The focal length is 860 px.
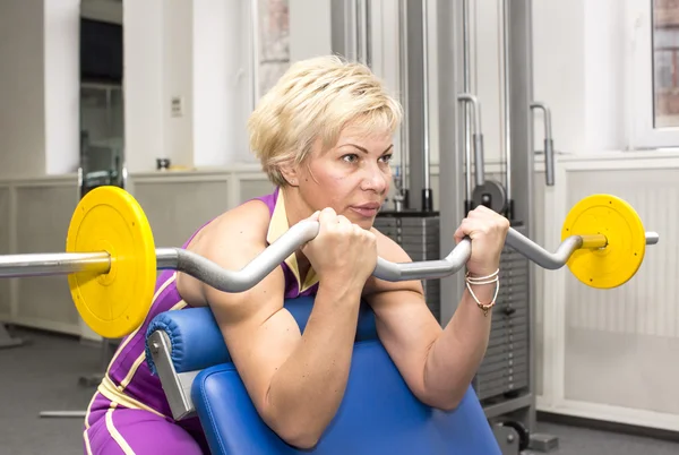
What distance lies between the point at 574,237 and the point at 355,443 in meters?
0.65

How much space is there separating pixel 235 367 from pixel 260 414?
9 centimetres

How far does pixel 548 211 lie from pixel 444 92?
35.0 inches

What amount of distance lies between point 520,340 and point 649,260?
1.88 ft

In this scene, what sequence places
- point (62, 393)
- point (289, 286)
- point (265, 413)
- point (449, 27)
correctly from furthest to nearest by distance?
1. point (62, 393)
2. point (449, 27)
3. point (289, 286)
4. point (265, 413)

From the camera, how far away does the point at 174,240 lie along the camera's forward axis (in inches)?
199

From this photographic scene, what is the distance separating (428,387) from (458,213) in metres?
1.40

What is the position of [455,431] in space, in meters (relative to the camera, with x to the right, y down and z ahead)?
(0.21, 0.36, 1.52)

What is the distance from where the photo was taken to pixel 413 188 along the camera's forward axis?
3.36 meters

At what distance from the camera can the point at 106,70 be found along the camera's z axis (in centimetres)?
494

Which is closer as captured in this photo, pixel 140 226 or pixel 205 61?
pixel 140 226

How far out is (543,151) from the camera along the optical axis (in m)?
3.50

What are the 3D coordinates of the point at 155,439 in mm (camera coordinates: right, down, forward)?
(-304, 351, 1420)

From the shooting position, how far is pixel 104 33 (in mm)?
4949

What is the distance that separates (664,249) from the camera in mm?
3197

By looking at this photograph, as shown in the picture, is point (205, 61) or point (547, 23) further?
point (205, 61)

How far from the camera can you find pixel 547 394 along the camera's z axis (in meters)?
3.51

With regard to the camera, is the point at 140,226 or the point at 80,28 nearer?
the point at 140,226

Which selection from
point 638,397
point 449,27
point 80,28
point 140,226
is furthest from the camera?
point 80,28

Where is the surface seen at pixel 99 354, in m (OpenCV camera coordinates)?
(-1.43, 0.76, 5.12)

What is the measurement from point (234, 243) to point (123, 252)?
305 mm

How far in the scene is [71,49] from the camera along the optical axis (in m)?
5.66

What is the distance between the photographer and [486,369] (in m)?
3.04
